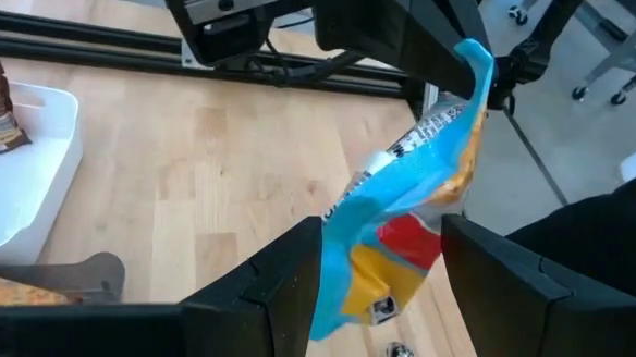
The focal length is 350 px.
Please say distance from gripper finger tip until the blue snack bag at (405,210). Give it in centimetres. Digits only. -> 1.1
